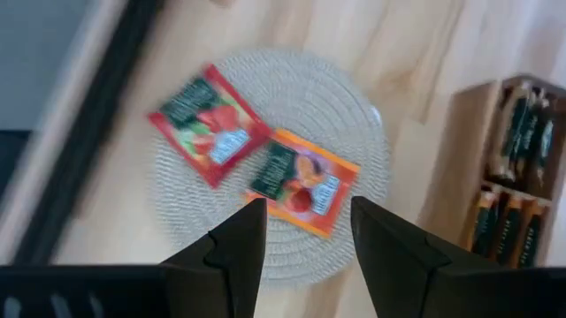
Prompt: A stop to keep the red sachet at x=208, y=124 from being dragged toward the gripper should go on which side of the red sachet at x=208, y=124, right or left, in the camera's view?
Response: right

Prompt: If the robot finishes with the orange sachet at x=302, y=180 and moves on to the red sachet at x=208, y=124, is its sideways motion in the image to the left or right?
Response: left

